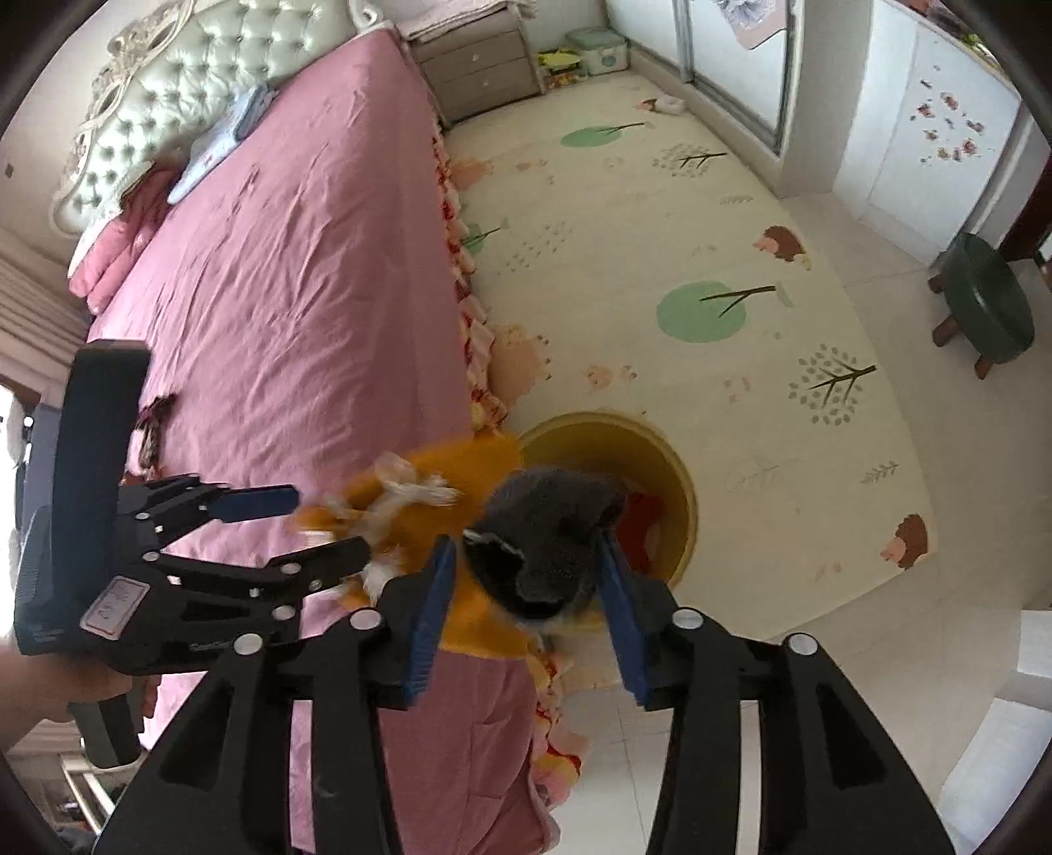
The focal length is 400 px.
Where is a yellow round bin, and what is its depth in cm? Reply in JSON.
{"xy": [678, 487], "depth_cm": 48.7}
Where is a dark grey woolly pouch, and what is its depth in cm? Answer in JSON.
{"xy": [546, 533], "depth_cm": 12.5}
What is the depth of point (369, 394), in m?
0.343
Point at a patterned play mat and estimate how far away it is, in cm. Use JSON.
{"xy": [658, 231], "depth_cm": 85.7}
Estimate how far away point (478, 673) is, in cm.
33.7
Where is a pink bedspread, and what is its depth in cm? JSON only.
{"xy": [296, 277], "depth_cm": 39.6}
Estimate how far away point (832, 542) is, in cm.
59.1
